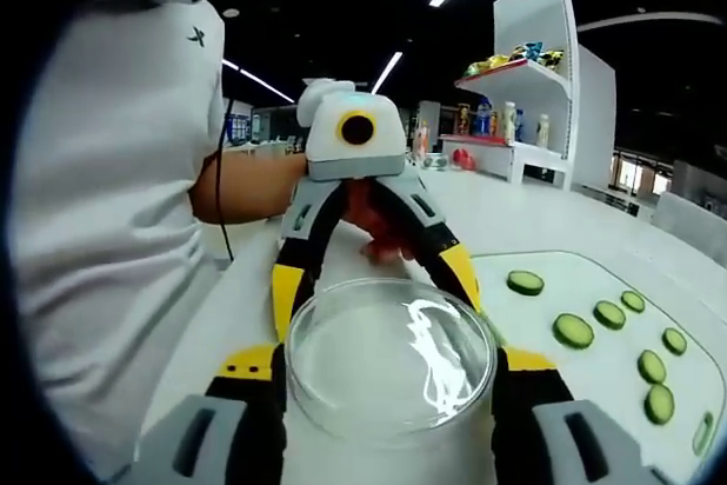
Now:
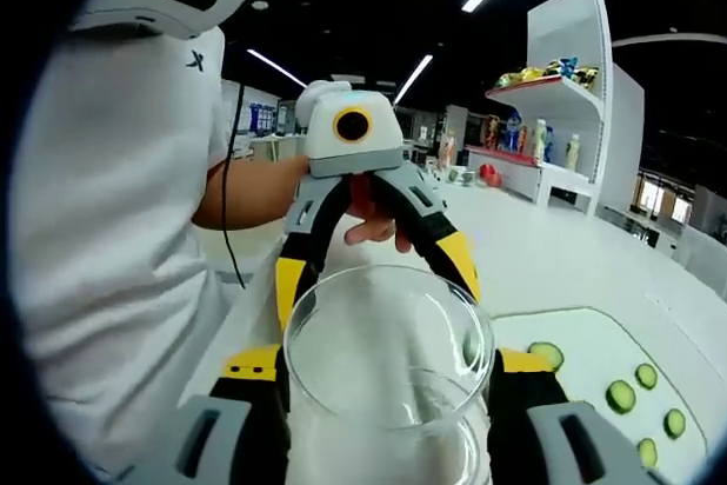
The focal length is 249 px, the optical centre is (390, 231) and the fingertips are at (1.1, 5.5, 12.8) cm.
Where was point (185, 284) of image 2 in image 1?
[179, 252]
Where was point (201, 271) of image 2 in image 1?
[195, 244]
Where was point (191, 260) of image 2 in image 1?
[183, 229]
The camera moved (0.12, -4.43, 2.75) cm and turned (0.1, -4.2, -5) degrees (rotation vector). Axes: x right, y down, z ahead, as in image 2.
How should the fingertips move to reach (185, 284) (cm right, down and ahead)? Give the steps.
Same point in image 1: (179, 252)
Lens distortion: too large to triangulate
Estimated depth ~ 15.1 cm
Right of the camera ~ -17.2 cm
Down from the camera ~ 4.4 cm
From the fingertips = (right, down, depth) - fingertips = (-17.2, 4.4, 15.1) - (1.1, 5.5, 12.8) = (-18.3, -1.1, 2.3) cm
Between the fingers? no
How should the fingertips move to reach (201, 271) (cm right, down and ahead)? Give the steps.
Same point in image 1: (195, 244)
Lens distortion: too large to triangulate
Estimated depth ~ 18.6 cm
Right of the camera ~ -18.3 cm
Down from the camera ~ 3.9 cm
From the fingertips = (right, down, depth) - fingertips = (-18.3, 3.9, 18.6) - (1.1, 5.5, 12.8) = (-19.4, -1.6, 5.8) cm
Between the fingers? no
